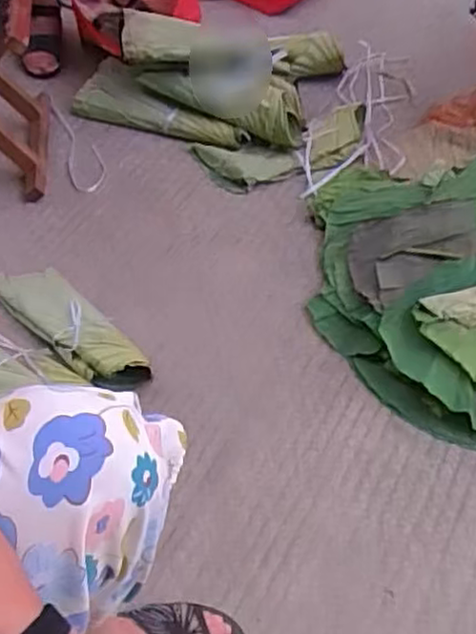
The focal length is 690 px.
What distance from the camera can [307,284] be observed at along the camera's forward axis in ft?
3.94

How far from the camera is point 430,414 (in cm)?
106.2

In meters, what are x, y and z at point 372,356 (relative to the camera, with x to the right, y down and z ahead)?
(0.199, 0.065, 1.107)

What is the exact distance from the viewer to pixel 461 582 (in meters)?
0.91

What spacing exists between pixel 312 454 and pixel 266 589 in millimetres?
211

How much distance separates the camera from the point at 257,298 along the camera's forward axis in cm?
118.1

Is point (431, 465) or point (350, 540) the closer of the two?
point (350, 540)

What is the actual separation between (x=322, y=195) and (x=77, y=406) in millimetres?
1019

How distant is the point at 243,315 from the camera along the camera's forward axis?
3.793 feet

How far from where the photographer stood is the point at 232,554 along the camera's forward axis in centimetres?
88.0

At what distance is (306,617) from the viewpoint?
2.781 feet

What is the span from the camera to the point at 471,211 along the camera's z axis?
1.21m

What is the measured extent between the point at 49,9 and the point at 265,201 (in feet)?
2.46

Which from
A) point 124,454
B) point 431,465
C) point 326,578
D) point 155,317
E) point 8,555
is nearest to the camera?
point 8,555

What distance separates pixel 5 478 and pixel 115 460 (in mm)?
65

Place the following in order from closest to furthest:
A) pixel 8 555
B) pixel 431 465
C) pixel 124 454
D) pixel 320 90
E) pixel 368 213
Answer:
pixel 8 555
pixel 124 454
pixel 431 465
pixel 368 213
pixel 320 90

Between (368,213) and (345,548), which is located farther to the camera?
(368,213)

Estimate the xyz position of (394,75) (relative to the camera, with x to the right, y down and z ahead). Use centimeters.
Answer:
(34.3, -54.7, 171.0)

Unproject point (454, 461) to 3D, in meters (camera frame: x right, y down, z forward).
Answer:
(0.297, 0.209, 1.023)

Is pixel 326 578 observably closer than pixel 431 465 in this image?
Yes

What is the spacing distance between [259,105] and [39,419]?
111.0 centimetres

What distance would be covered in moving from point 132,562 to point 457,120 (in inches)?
52.04

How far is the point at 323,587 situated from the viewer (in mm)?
873
